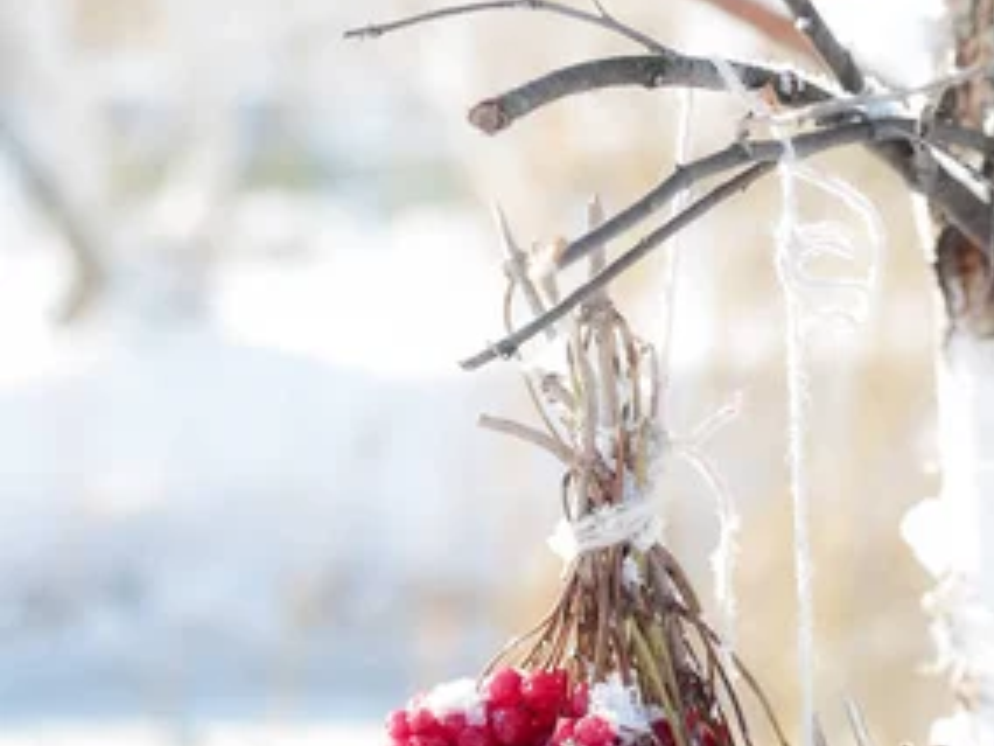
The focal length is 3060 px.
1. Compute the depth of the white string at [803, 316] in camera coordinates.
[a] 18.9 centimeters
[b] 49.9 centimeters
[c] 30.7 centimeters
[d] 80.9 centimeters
d
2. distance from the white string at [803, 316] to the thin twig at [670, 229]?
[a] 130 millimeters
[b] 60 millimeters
b
